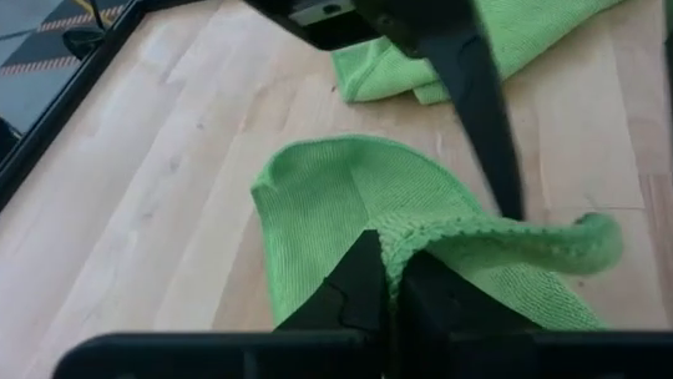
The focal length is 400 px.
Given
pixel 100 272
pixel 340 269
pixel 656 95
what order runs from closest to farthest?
pixel 340 269 < pixel 656 95 < pixel 100 272

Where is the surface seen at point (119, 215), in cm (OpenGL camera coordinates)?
(-18.2, -2.1, -34.2)

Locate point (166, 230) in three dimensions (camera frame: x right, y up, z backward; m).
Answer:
(-0.130, -0.031, -0.311)

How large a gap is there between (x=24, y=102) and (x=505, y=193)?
3322mm

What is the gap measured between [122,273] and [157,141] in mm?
134

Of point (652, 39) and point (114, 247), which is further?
point (114, 247)

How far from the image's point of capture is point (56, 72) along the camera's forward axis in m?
2.733

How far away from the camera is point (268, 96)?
35.9cm

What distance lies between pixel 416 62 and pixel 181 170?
213mm

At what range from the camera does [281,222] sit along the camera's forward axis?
10.29 inches

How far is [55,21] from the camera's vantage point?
10.848 ft

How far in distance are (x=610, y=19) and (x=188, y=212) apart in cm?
33.6

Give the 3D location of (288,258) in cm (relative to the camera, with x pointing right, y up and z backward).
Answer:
(-2.9, -4.2, -25.0)

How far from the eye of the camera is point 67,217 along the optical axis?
366 mm

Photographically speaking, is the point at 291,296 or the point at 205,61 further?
the point at 205,61

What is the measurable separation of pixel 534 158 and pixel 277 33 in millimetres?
291

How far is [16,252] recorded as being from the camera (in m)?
0.363

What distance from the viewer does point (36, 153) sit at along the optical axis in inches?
17.38

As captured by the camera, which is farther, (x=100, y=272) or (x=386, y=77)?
(x=100, y=272)

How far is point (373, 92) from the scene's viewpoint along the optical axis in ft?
0.964

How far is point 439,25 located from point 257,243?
0.669 feet

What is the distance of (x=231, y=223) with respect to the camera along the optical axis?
29.2 centimetres

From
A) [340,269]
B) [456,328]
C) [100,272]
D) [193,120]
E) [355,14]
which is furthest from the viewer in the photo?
[193,120]
